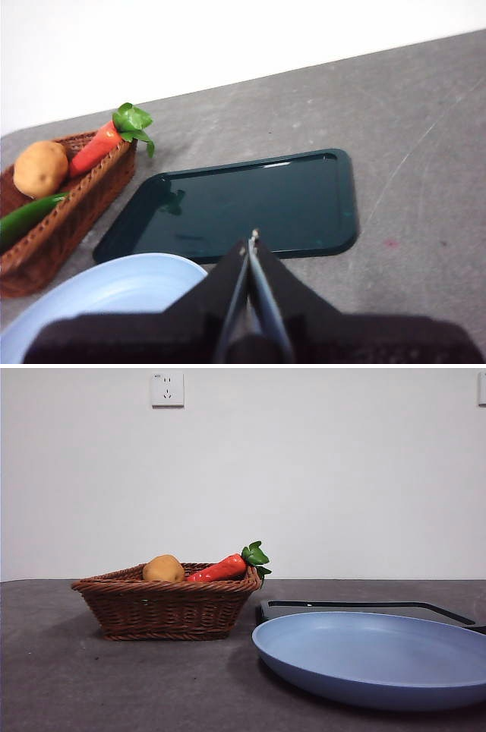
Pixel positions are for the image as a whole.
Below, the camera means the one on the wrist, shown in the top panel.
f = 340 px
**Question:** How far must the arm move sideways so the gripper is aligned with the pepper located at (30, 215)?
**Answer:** 265mm to the left

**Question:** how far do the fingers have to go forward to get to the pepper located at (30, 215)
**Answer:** ~260mm

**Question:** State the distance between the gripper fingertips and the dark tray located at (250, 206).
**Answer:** ~227mm

